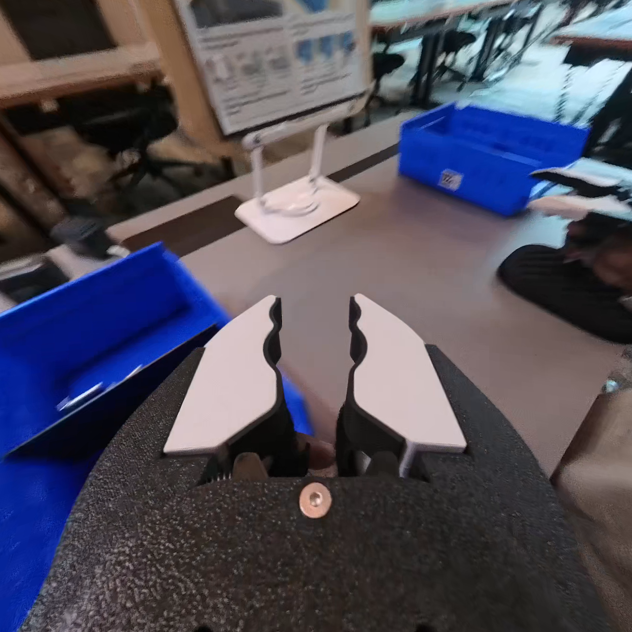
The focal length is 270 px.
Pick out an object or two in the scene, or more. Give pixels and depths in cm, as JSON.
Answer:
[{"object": "grey table", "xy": [393, 273], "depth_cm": 43.1}, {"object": "blue bin", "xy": [85, 328], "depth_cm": 32.9}]

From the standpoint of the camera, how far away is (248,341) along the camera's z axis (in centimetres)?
9.6

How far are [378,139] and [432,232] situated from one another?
0.451 metres

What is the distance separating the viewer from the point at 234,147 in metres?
0.380

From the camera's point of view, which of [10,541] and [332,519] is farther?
[10,541]

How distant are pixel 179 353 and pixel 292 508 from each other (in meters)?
0.263

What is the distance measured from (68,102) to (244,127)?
1461 millimetres

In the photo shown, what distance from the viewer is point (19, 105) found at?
1.077m

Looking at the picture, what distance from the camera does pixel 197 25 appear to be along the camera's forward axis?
0.992 feet

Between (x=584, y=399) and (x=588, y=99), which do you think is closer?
(x=584, y=399)

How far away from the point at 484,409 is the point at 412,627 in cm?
4.9

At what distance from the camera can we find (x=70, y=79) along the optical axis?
1.130m

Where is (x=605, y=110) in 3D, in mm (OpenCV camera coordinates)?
(1478, -1052, 1355)

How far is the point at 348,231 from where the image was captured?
1.653 ft

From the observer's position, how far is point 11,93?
102.9cm

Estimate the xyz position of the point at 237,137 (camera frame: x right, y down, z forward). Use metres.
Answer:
(-0.111, -0.252, 0.375)

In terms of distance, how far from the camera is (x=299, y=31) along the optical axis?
36.6 cm

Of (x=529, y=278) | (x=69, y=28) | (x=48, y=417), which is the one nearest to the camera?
(x=48, y=417)
